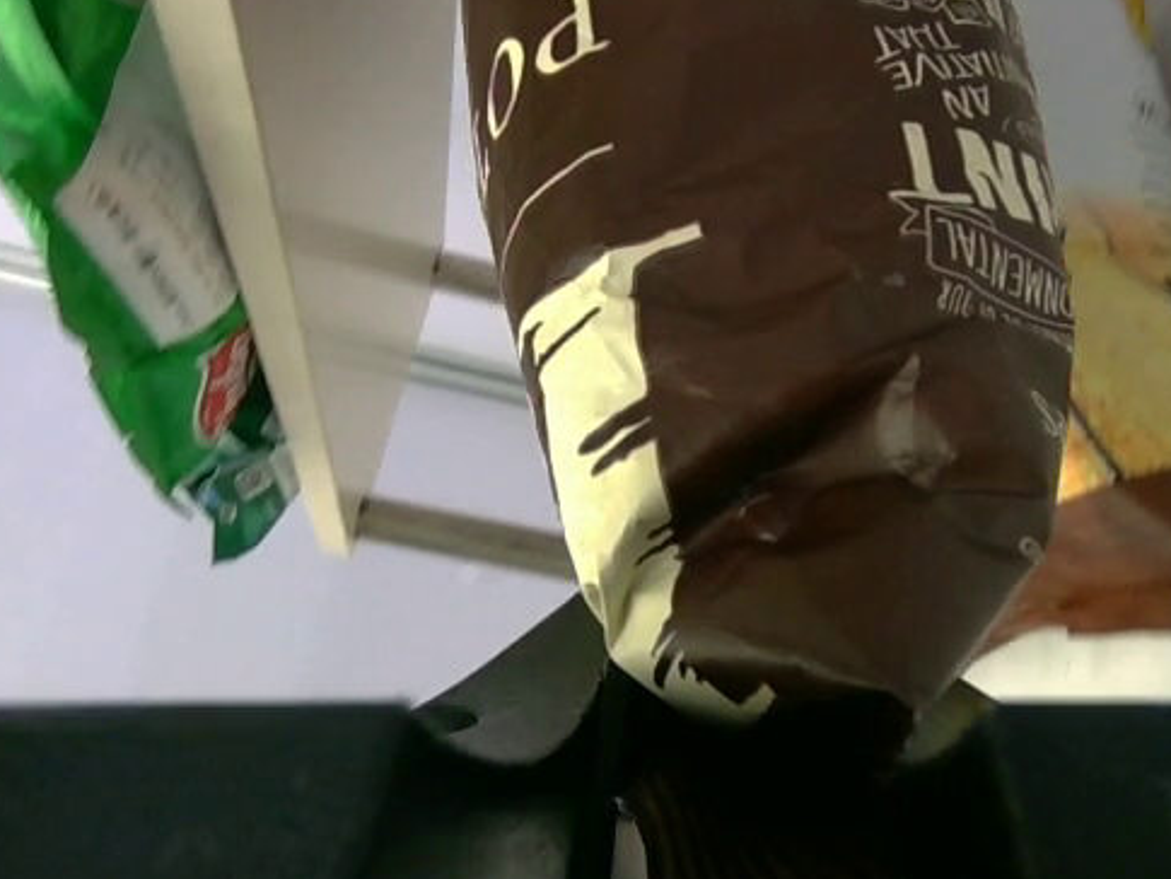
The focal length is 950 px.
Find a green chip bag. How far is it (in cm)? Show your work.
Position in the image: (83, 126)
Edge pixels: (24, 215), (197, 161)
Apparent size = sqrt((197 - 24)^2 + (215 - 161)^2) = 181 px
True size: about 3.9 cm
Distance = focal length * true size / apparent size = 950 * 3.9 / 181 = 20.5 cm
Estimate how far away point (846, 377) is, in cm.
8.5
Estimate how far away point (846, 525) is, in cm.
8.2
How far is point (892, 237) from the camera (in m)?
0.092
